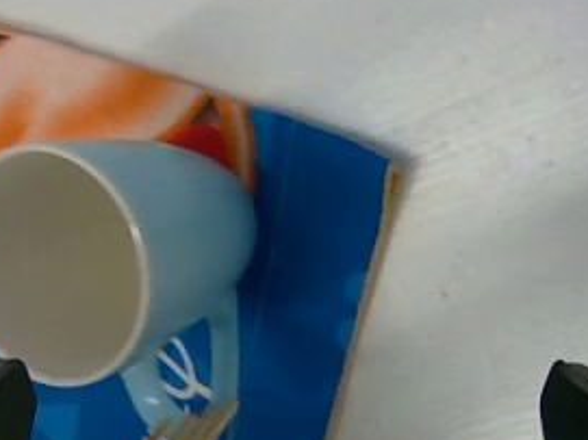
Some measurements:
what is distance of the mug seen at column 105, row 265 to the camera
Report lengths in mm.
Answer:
326 mm
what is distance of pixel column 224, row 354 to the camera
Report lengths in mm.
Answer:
334 mm
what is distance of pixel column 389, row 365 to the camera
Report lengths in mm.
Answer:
346 mm
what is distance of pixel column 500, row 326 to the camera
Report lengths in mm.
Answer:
326 mm
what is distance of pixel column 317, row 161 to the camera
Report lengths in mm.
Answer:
338 mm
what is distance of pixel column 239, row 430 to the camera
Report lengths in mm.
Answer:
378 mm
